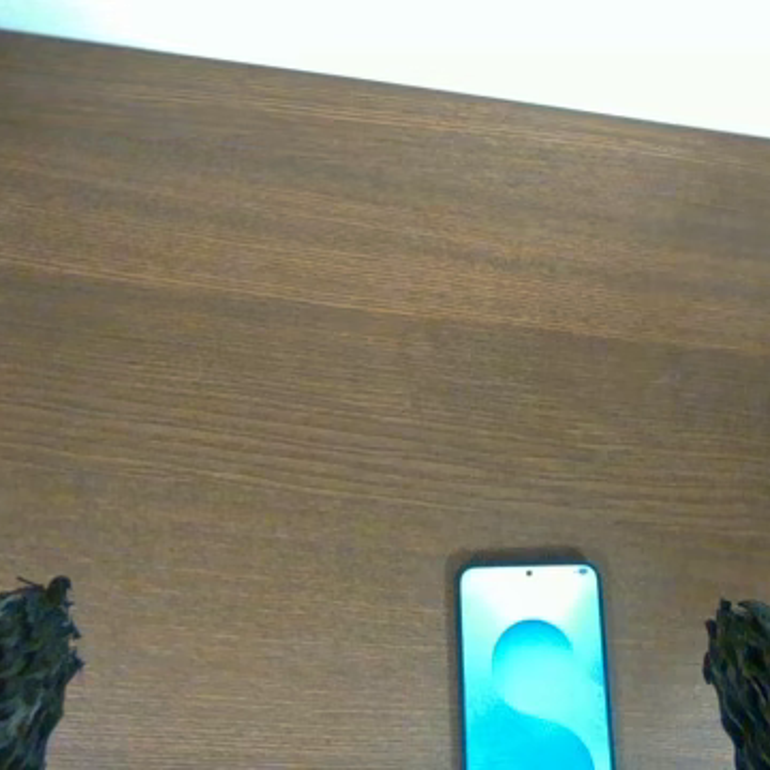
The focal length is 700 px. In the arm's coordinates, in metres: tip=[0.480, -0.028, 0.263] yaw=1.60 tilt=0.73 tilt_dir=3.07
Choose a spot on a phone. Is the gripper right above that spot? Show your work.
Phone: pixel (527, 602)
Where the gripper would land: (351, 590)
Error right in the image ≈ 0.089 m
Error up in the image ≈ -0.006 m
Image right, in the arm's axes = (cos(yaw), sin(yaw)) = (cos(1.60), sin(1.60)) = (-0.029, 1.000)
Image up, in the arm's axes = (-sin(yaw), cos(yaw)) = (-1.000, -0.029)
Move = error right × image right + error up × image up = 0.089 × (-0.029, 1.000) + (-0.006) × (-1.000, -0.029) = (0.003, 0.089) m
New position = tip + move = (0.480, -0.028) + (0.003, 0.089) = (0.483, 0.061) m
Distance to move = √(0.003² + 0.089²) = 0.089 m
Lined up (within 0.02 m)? 0.089 ≥ 0.02, so no
